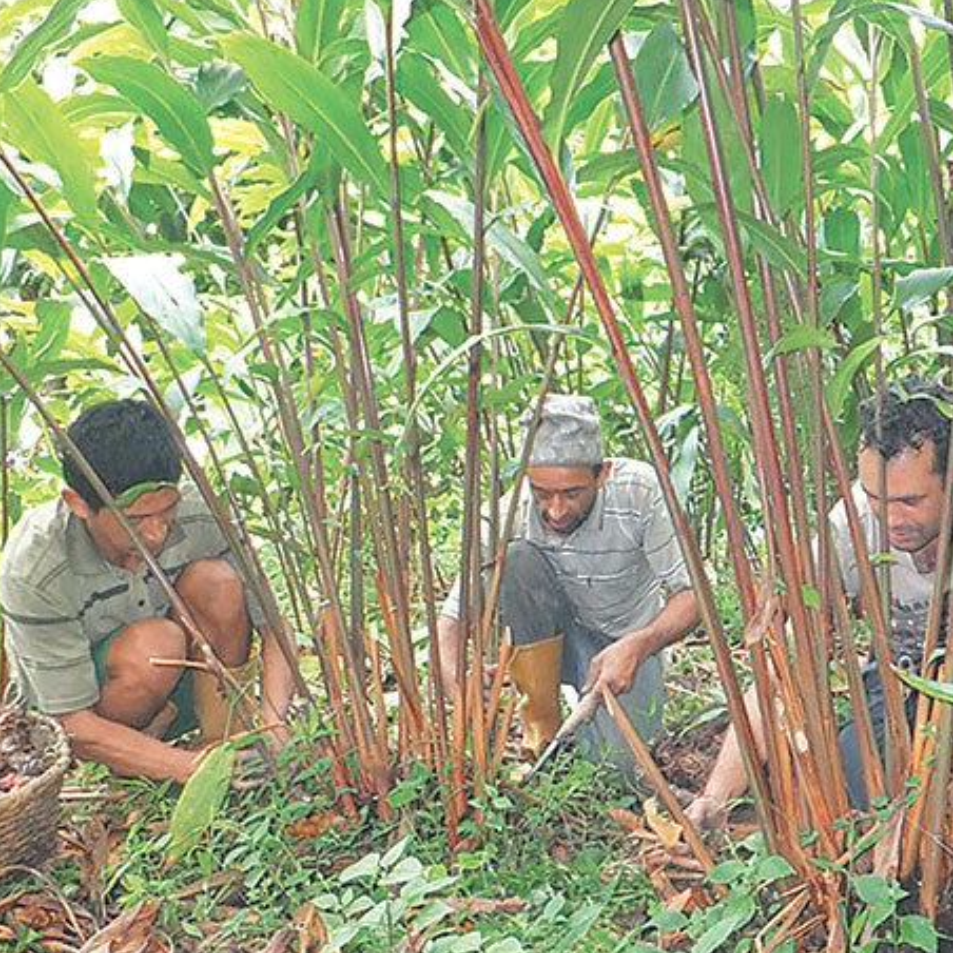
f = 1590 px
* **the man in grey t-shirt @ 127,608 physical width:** 0.53 meters
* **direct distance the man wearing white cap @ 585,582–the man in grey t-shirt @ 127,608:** 1.11 meters
